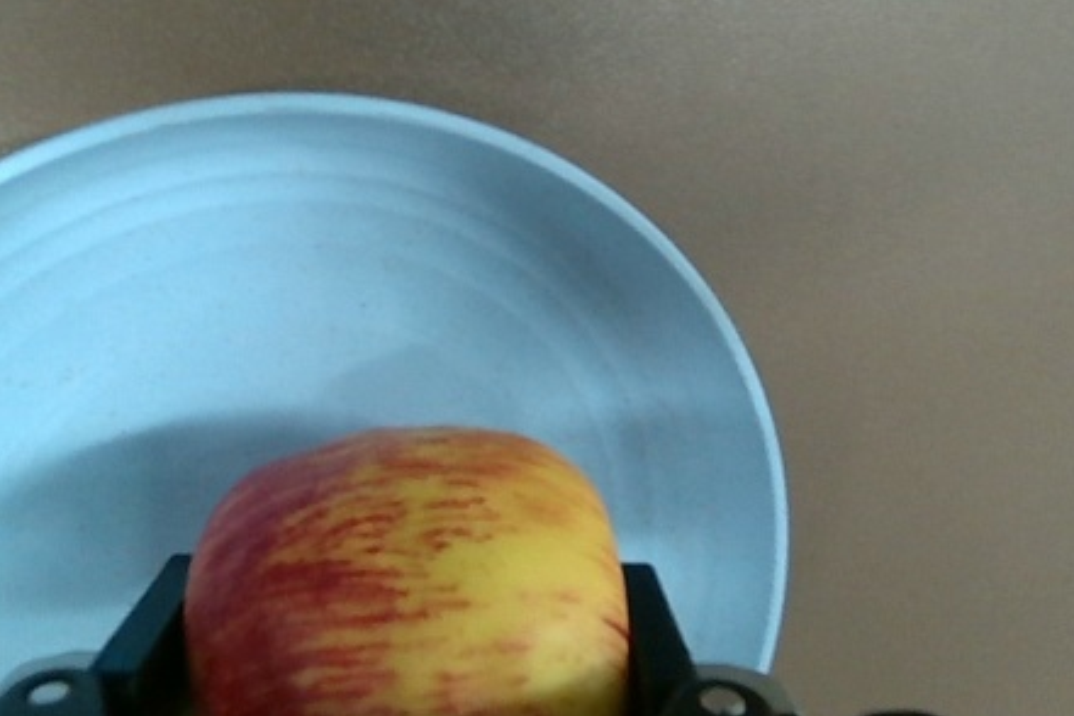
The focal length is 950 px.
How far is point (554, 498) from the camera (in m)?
0.124
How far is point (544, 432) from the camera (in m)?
0.197
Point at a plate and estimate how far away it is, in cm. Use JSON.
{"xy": [174, 298], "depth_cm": 16.6}
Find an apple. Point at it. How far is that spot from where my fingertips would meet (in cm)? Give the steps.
Where the fingertips would meet: at (411, 637), depth ≈ 16.4 cm
Apple: at (410, 639), depth ≈ 10.7 cm
Ahead = object depth - fingertip depth = 10.7 - 16.4 = -5.7 cm
Right of the fingertips ≈ 0.3 cm
Down from the fingertips ≈ -2.1 cm
Distance = √(ahead² + right² + down²) = √((-5.7)² + 0.3² + (-2.1)²) = 6.1 cm
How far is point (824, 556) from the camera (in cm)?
23.8
